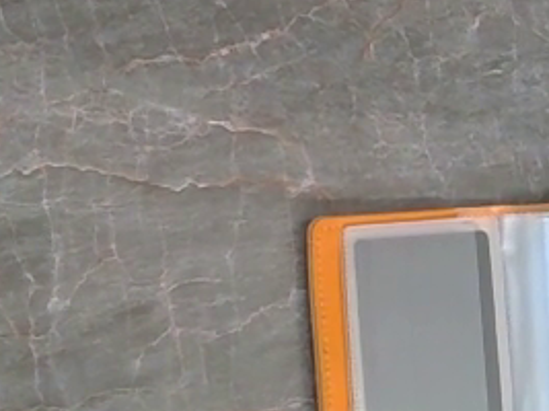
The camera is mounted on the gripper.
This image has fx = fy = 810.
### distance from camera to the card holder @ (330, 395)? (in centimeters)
27.4

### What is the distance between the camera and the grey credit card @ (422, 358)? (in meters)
0.283

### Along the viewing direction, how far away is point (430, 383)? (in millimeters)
283

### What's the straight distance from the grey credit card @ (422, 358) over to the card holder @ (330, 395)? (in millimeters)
36

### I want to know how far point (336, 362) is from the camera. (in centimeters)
27.5

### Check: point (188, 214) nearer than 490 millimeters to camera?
yes

